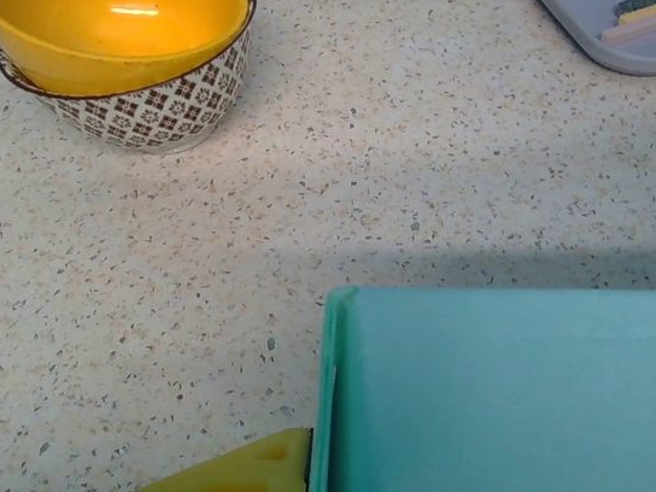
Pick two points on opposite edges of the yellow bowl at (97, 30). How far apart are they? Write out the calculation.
Physical size ≈ 8.7 cm
Edges: (0, 44), (228, 44)
Size in the image = 228 - 0 = 228 px
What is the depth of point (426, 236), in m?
0.214
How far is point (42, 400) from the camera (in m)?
0.188
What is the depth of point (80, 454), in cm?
17.7
